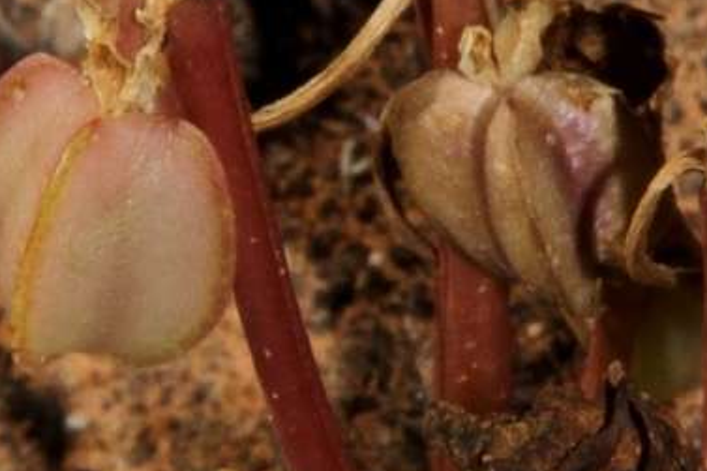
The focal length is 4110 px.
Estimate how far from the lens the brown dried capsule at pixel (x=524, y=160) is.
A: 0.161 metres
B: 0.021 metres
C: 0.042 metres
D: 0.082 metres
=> A
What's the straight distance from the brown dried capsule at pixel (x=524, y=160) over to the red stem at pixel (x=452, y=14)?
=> 0.007 metres.
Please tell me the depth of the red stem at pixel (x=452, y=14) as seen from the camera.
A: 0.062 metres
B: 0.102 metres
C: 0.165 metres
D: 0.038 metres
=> C
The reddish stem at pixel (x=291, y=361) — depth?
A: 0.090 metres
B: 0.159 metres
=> B
